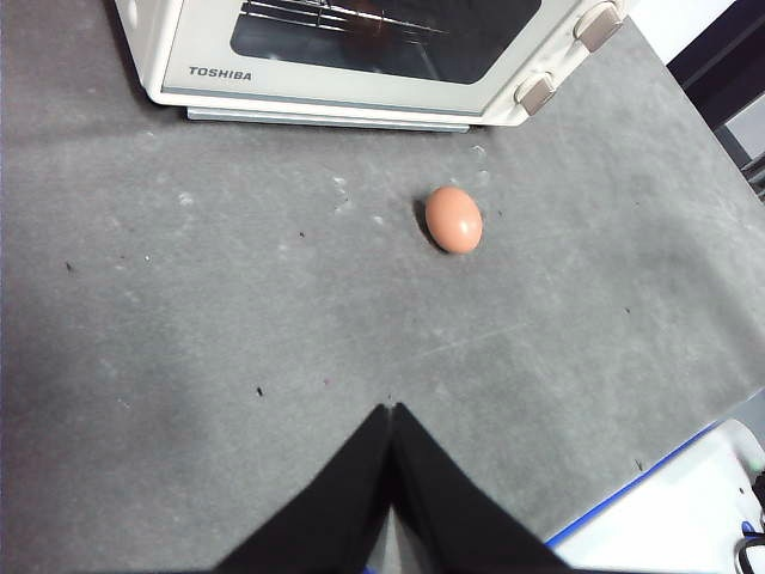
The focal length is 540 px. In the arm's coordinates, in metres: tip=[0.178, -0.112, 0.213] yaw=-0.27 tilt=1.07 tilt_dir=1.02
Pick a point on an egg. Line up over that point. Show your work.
Egg: at (452, 215)
Where the gripper would land: (212, 570)
Error right in the picture ≈ 0.129 m
Error up in the picture ≈ 0.257 m
Picture right, in the arm's axes = (cos(yaw), sin(yaw)) = (cos(-0.27), sin(-0.27)) = (0.964, -0.267)
Picture up, in the arm's axes = (-sin(yaw), cos(yaw)) = (0.267, 0.964)
Move = error right × picture right + error up × picture up = 0.129 × (0.964, -0.267) + 0.257 × (0.267, 0.964) = (0.193, 0.213) m
Goal = tip + move = (0.178, -0.112) + (0.193, 0.213) = (0.371, 0.101) m
Length of the move = √(0.193² + 0.213²) = 0.287 m
Lined up to begin with (within 0.02 m)? 0.287 ≥ 0.02, so no
